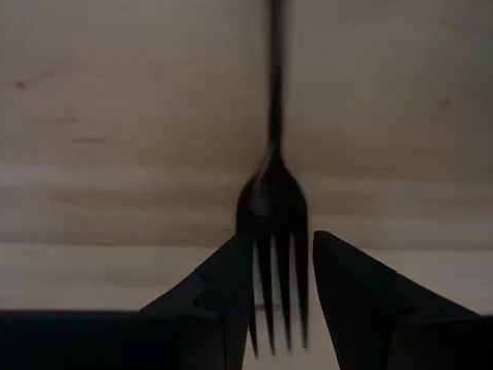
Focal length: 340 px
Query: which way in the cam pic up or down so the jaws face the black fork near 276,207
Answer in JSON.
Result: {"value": "up"}
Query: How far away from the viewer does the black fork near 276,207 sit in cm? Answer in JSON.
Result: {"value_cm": 11.5}
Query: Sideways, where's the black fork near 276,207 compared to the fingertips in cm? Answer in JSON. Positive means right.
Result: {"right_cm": -0.4}
